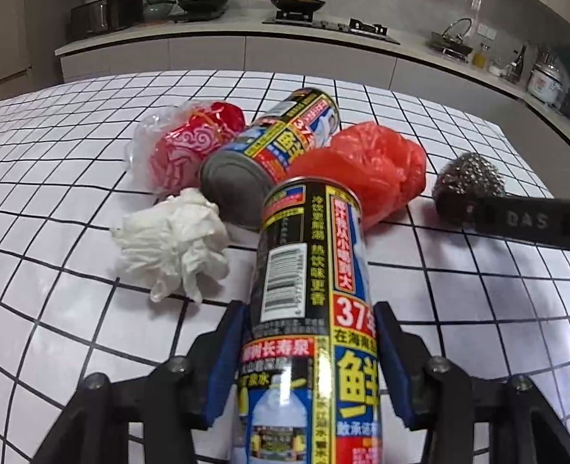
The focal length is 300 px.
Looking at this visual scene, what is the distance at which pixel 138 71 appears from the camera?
134.4 centimetres

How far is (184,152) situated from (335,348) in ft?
0.449

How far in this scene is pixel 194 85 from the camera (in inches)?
13.81

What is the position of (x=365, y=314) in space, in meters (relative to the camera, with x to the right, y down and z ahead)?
(0.027, 0.029, 0.096)

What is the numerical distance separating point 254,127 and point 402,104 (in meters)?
0.292

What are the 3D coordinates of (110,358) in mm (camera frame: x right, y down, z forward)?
(-85, 60, 114)

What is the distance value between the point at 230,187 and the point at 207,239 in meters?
0.041

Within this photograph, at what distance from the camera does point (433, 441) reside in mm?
48

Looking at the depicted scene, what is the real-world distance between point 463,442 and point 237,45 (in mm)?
1567

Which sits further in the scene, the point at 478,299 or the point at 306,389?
the point at 478,299

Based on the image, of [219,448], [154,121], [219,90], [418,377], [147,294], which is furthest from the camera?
[219,90]

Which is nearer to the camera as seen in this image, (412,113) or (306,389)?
(306,389)

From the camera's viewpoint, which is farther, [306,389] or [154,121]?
[154,121]

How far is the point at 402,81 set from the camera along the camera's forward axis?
1.286 m

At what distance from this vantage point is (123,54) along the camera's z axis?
1.260 m

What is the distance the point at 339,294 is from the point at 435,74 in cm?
158.5

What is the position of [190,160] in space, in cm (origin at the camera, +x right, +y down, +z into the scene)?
(-5.8, -4.3, 16.8)

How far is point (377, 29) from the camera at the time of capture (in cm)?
131.3

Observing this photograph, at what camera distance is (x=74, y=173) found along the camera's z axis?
0.685 ft

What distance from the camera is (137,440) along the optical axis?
0.091 m

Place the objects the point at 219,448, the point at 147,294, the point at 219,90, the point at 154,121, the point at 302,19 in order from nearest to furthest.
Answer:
the point at 219,448
the point at 147,294
the point at 154,121
the point at 219,90
the point at 302,19

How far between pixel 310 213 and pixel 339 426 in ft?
0.256

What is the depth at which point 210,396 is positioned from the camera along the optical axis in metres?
0.068
